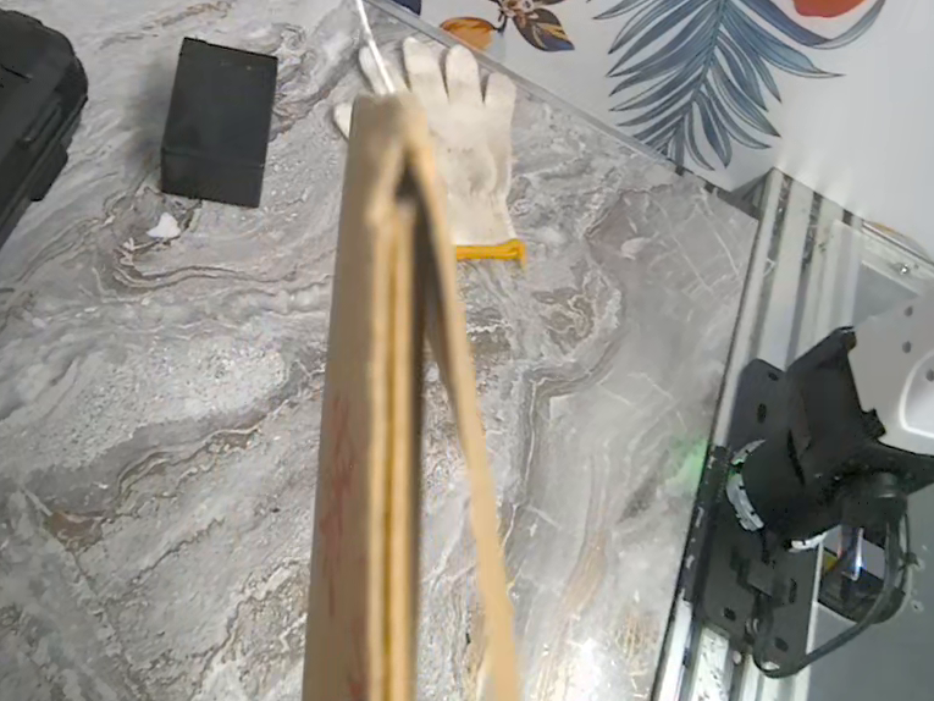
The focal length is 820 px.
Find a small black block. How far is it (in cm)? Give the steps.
Location: (226, 84)
Opposite edges: (206, 200), (231, 49)
Size in the image = √((231 − 206)² + (200 − 49)²) = 153 px
Physical size ≈ 10.8 cm
Depth = focal length × physical size / size in the image = 820 × 10.8 / 153 = 57.9 cm
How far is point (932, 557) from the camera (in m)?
0.570
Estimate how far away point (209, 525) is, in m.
0.464
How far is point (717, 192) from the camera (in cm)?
75.1
